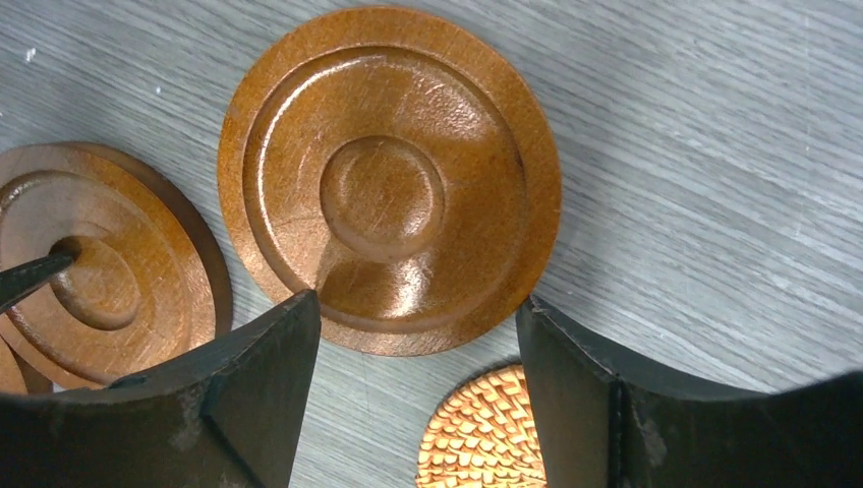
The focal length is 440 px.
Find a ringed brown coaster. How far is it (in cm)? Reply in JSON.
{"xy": [391, 167], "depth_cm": 13.6}
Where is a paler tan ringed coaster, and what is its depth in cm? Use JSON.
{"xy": [480, 442], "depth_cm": 16.7}
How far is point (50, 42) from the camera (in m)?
0.149
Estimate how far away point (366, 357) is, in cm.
17.0
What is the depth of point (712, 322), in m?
0.142
